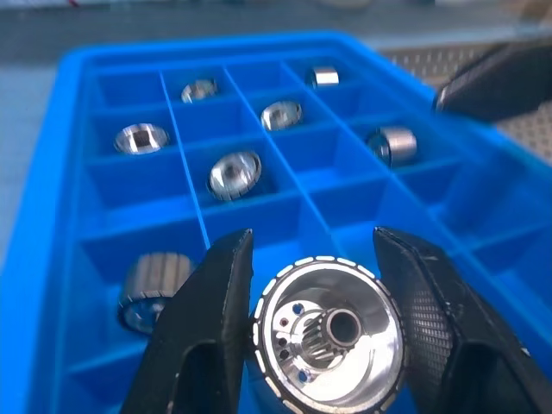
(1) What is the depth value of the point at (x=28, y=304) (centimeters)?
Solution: 9.9
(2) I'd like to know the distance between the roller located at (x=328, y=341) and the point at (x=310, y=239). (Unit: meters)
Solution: 0.094
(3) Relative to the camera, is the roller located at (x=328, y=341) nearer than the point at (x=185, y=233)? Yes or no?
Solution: Yes
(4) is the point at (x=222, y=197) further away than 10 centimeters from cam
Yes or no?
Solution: Yes
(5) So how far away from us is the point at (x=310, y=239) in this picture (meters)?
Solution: 0.176
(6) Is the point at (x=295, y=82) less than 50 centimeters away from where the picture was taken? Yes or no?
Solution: Yes
